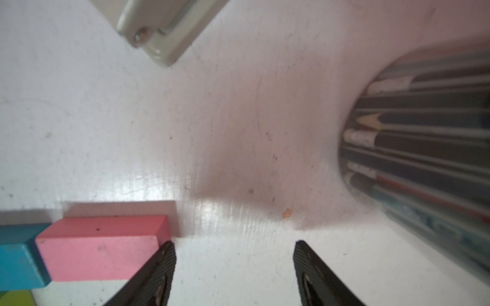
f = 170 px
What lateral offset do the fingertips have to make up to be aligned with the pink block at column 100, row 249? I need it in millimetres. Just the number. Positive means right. -70
